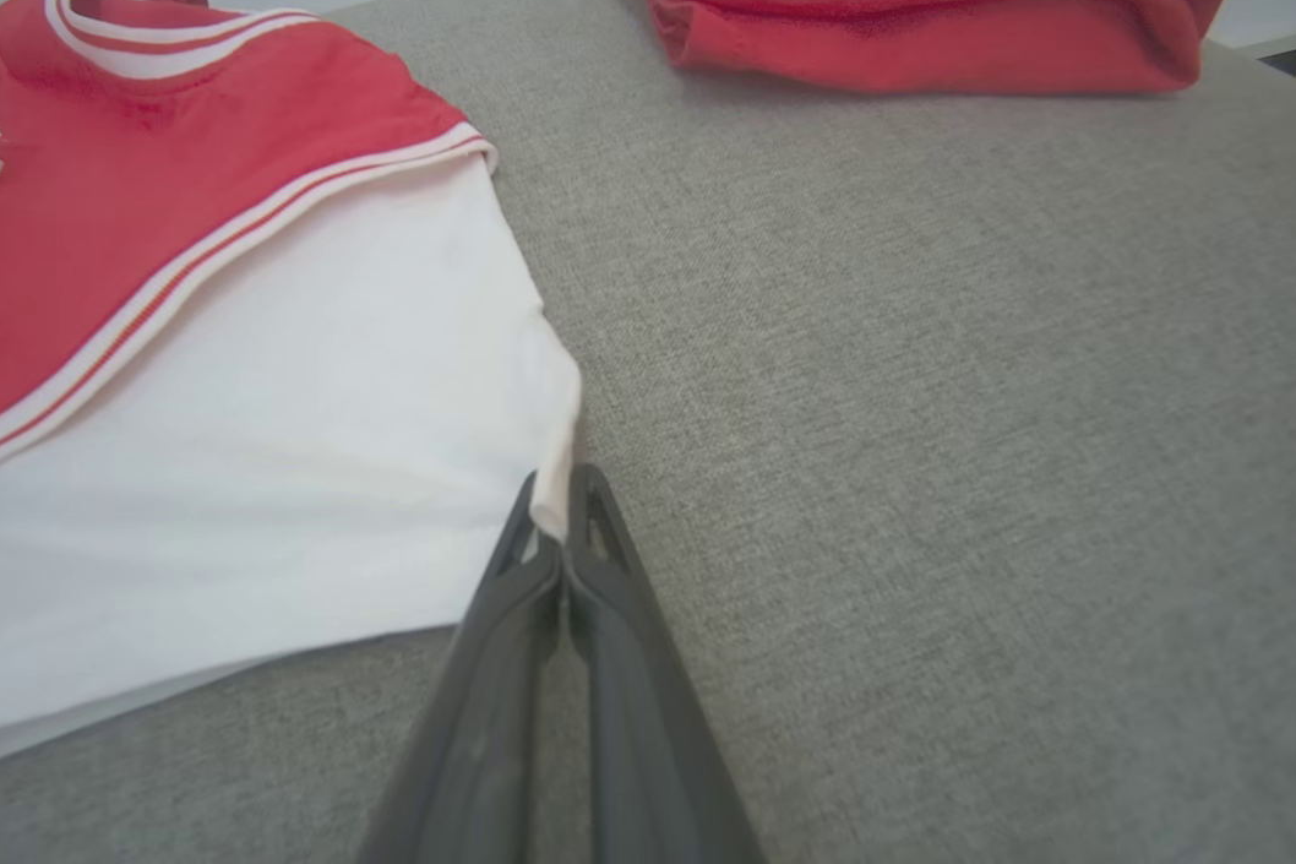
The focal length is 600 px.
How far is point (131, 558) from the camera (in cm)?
10.9
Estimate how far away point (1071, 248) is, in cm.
12.1
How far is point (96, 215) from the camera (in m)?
0.155
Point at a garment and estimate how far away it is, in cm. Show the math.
Location: (1012, 38)
Edges: (660, 37), (1202, 37)
Span in pixels = 1202 - 660 = 542 px
Actual span: about 13.9 cm
Distance = focal length * actual span / span in pixels = 600 * 13.9 / 542 = 15.4 cm
